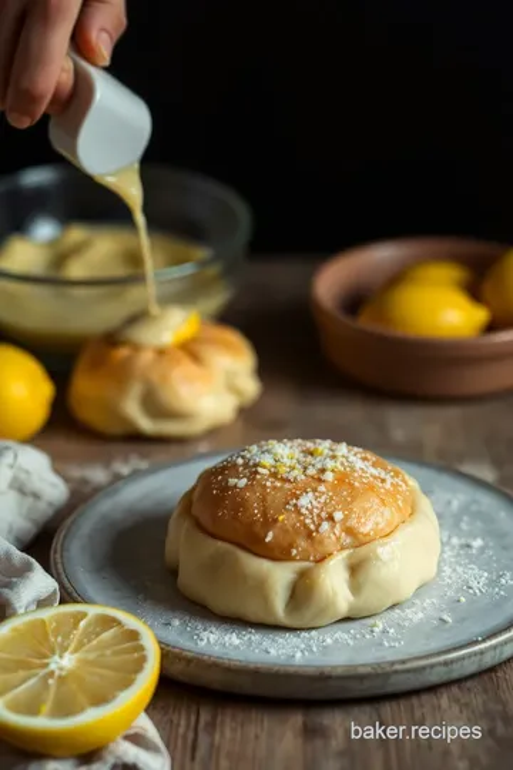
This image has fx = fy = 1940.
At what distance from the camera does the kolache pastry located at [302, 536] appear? 32.0 in
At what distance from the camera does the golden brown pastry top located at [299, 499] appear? 32.4 in
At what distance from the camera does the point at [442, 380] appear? 41.2 in
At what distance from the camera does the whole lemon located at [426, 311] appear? 41.5 in
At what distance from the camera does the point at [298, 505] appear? 32.3 in
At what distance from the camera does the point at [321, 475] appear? 33.0 in
